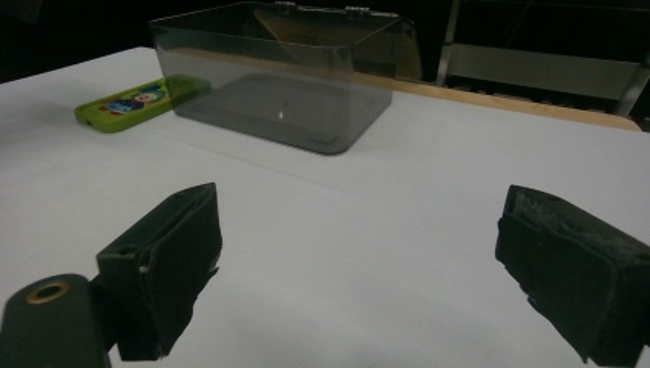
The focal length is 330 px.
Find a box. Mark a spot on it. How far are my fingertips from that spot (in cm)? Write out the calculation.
Where the fingertips would meet: pixel (350, 203), depth ~ 11.2 cm
Box: pixel (290, 60), depth ~ 27.3 cm
Ahead = object depth - fingertip depth = 27.3 - 11.2 = 16.1 cm
Right of the fingertips ~ -3.7 cm
Down from the fingertips ~ -10.7 cm
Straight-line distance = sqrt(ahead**2 + right**2 + down**2) = sqrt(16.1**2 + (-3.7)**2 + (-10.7)**2) = 19.7 cm
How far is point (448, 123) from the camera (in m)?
0.365
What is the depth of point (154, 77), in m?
0.500
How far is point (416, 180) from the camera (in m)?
0.279
